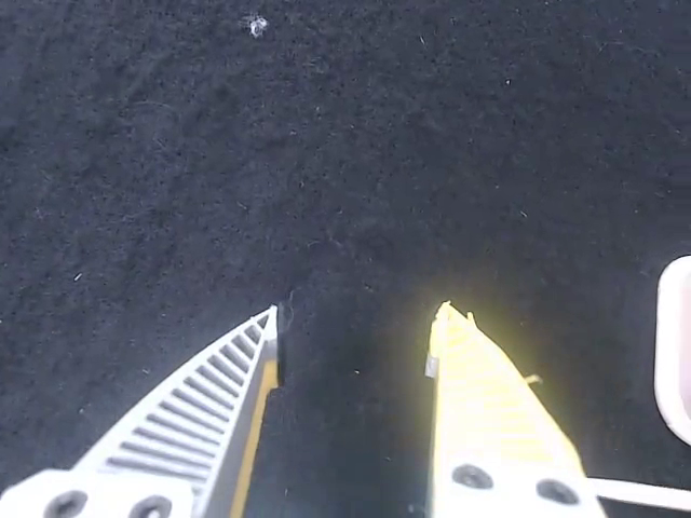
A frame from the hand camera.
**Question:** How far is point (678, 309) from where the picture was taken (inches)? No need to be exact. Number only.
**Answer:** 7

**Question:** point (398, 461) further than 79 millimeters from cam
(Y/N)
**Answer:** Y.

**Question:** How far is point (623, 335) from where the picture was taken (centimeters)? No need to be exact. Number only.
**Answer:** 18

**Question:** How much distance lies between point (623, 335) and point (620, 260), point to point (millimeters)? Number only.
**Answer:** 30

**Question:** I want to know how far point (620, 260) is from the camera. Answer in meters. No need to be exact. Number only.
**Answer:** 0.19

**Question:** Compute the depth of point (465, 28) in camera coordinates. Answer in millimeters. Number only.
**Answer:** 224

